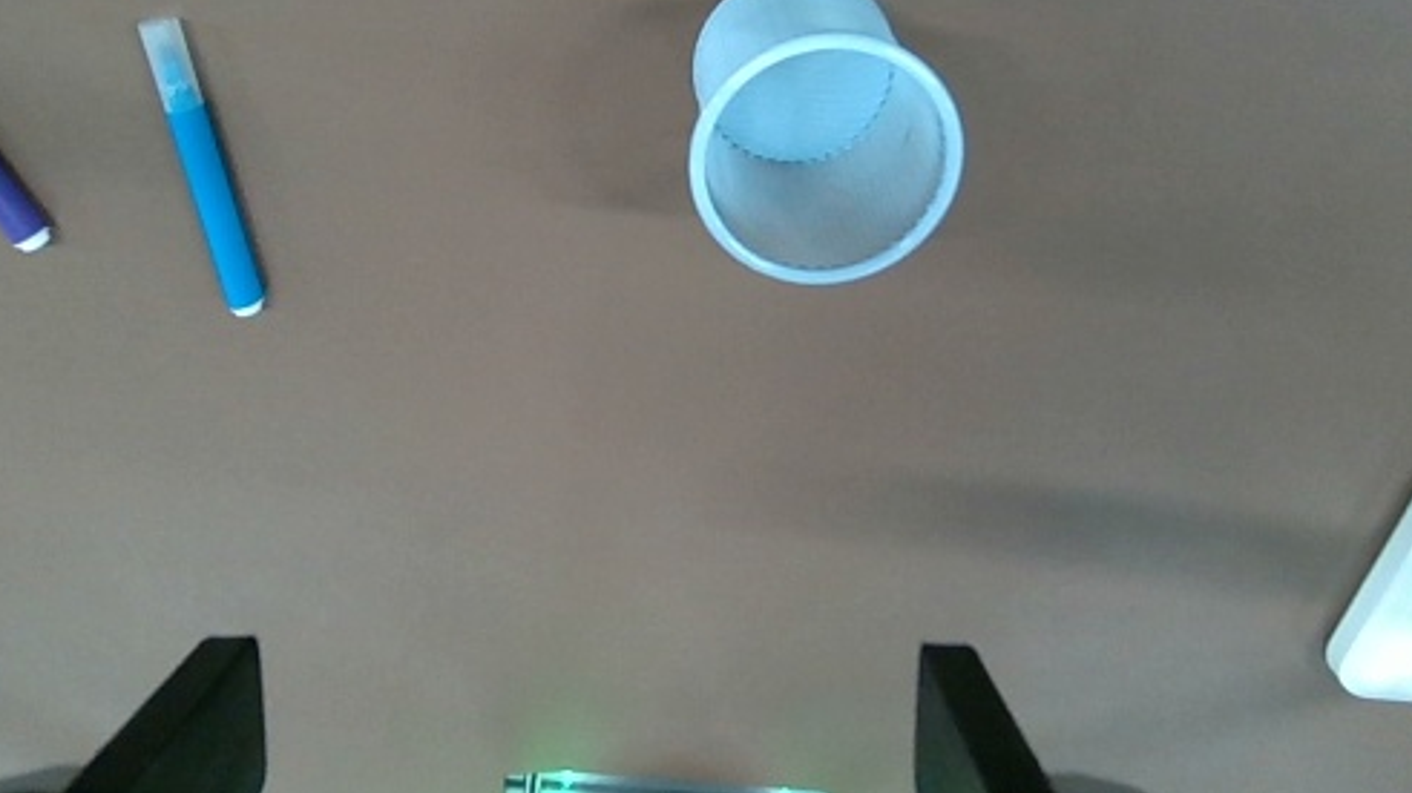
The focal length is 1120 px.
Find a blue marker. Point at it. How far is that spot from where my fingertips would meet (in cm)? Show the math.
Where the fingertips would meet: pixel (603, 670), depth ≈ 16.4 cm
Blue marker: pixel (194, 133), depth ≈ 45.1 cm
Ahead = object depth − fingertip depth = 45.1 − 16.4 = 28.7 cm
Right of the fingertips ≈ -18.5 cm
Down from the fingertips ≈ -11.4 cm
Distance = √(ahead² + right² + down²) = √(28.7² + (-18.5)² + (-11.4)²) = 36.0 cm
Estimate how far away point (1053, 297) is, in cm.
50.8
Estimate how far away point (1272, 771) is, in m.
0.67
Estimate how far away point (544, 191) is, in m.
0.48
